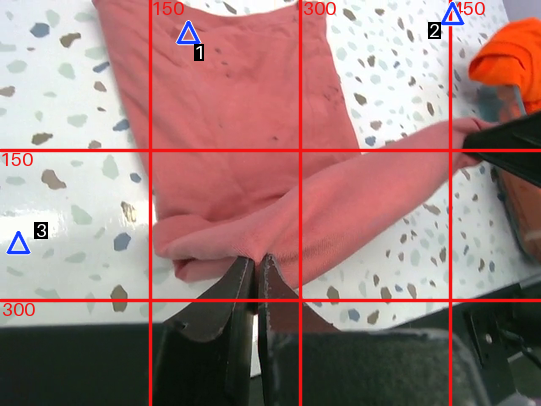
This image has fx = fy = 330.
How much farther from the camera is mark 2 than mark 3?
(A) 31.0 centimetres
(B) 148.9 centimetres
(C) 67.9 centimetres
A
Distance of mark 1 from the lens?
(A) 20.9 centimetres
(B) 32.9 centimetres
B
